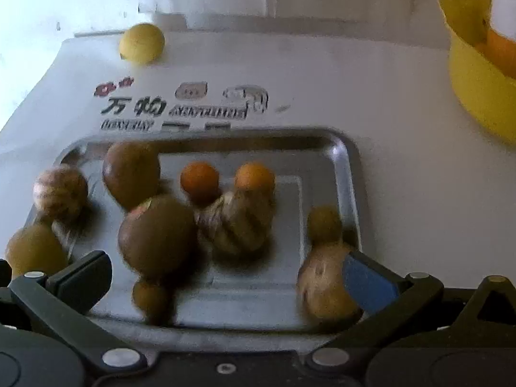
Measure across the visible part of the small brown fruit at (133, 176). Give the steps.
Real span ≈ 4.9 cm
Endpoints: (102, 176), (159, 176)
Span in pixels = 159 - 102 = 57 px
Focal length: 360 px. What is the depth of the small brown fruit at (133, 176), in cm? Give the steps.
Distance = focal length * real span / span in pixels = 360 * 4.9 / 57 = 30.9 cm
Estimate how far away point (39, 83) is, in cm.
49.4
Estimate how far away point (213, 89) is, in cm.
41.4
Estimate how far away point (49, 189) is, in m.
0.284
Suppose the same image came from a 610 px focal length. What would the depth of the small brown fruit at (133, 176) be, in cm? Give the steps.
Distance = focal length * real span / span in pixels = 610 * 4.9 / 57 = 52.4 cm
